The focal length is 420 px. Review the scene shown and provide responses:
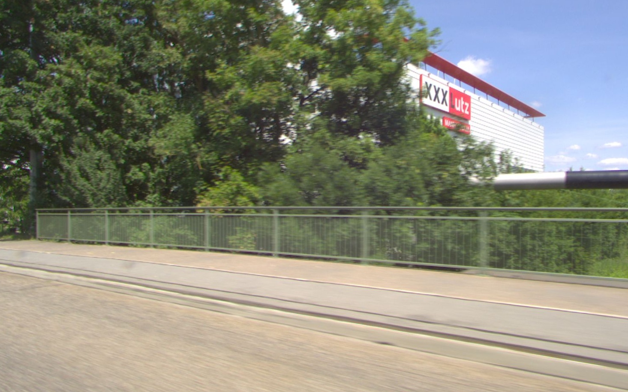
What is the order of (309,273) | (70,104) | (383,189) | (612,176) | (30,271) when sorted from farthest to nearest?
(612,176)
(70,104)
(383,189)
(30,271)
(309,273)

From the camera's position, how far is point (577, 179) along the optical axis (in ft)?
68.8

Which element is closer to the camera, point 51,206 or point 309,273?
point 309,273

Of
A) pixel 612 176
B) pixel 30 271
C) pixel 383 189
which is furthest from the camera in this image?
pixel 612 176

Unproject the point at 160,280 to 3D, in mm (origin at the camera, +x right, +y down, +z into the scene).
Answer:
(-2604, 1377, 7318)

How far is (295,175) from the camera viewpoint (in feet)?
41.1

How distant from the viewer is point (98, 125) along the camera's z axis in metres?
19.0

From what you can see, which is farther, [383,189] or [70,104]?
[70,104]

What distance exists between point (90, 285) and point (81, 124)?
10778 millimetres

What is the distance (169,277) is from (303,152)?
27.7 ft

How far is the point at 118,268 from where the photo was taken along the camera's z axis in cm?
855

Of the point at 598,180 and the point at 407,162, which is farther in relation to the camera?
the point at 598,180

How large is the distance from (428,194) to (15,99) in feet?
51.3

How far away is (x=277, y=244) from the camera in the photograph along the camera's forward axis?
10.2m

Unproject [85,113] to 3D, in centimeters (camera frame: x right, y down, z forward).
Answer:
(-1060, -368, 2033)

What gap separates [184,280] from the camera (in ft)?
23.5

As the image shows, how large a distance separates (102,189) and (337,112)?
9.12 metres

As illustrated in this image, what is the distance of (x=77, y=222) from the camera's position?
1572 centimetres

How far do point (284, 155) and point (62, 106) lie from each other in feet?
27.0

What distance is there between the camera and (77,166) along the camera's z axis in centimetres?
1573

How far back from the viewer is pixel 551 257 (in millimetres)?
27757

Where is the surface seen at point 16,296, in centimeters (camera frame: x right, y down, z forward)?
(-468, 154, 694)

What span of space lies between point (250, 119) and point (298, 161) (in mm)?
6147
